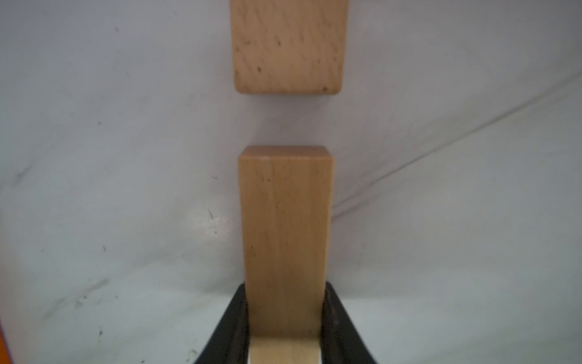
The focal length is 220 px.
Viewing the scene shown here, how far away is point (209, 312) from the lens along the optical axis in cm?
10.1

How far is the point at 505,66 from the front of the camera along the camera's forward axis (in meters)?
0.069

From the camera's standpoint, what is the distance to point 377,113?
0.238 ft

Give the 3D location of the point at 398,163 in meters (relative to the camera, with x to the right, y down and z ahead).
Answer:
(0.039, -0.006, 0.079)

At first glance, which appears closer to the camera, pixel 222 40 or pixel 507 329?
pixel 222 40

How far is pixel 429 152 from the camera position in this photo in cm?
7.8

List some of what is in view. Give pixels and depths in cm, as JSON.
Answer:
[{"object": "table", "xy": [115, 156], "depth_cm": 7.6}]

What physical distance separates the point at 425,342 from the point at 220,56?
0.146m

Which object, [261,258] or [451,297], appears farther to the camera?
[451,297]

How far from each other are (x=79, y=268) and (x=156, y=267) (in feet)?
0.110

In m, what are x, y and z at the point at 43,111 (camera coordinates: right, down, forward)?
(-0.085, -0.023, 0.070)

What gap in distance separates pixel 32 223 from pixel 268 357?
4.23 inches

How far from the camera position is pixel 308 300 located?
78 millimetres

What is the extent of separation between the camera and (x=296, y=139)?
75 mm

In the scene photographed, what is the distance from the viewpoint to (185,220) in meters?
0.085

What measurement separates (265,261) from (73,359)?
126 mm

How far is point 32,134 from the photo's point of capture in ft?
0.237
